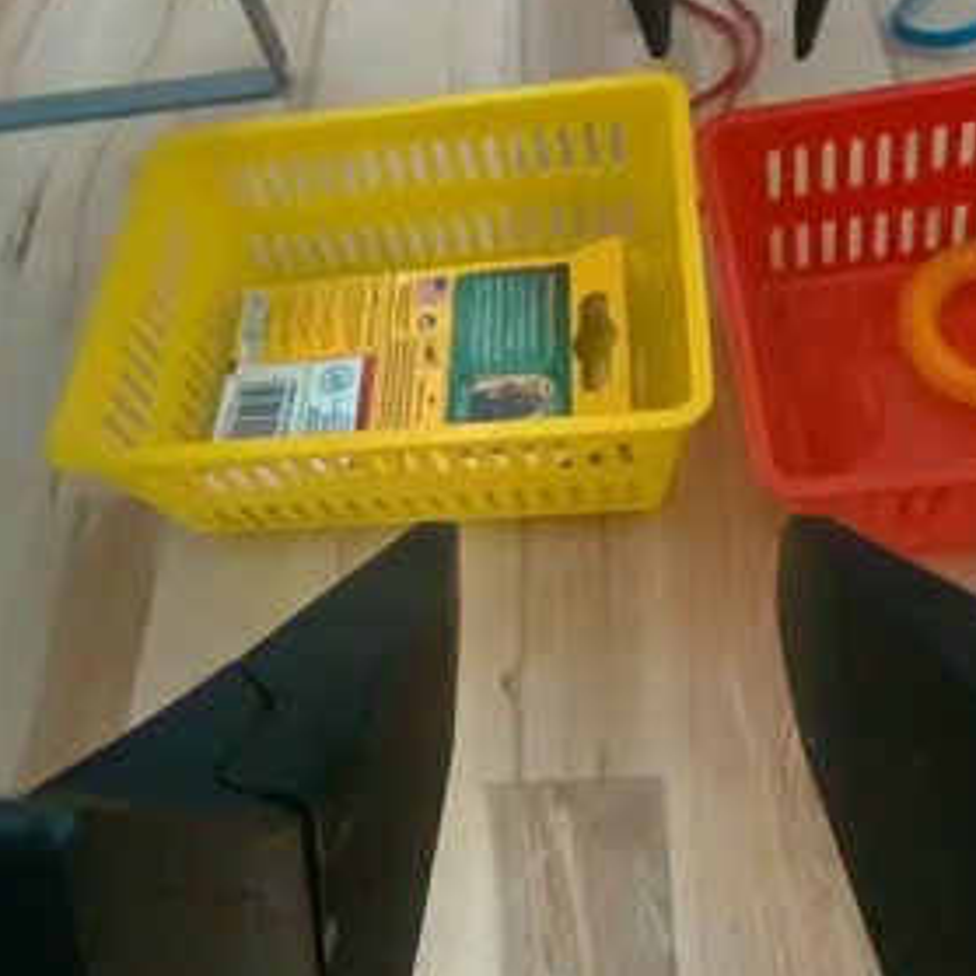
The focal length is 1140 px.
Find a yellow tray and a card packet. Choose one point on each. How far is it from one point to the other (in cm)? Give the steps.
Yellow tray: pixel (400, 173), depth ~ 32.2 cm
Card packet: pixel (414, 351), depth ~ 31.4 cm
Offset in the image plane ~ 5.1 cm
Depth offset = 32.2 - 31.4 = 0.8 cm
Total distance = sqrt(offset in the image plane**2 + depth offset**2) = sqrt(5.1**2 + 0.8**2) = 5.2 cm
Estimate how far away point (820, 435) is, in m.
0.290
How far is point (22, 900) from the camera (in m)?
0.035
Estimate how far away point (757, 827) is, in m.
0.238
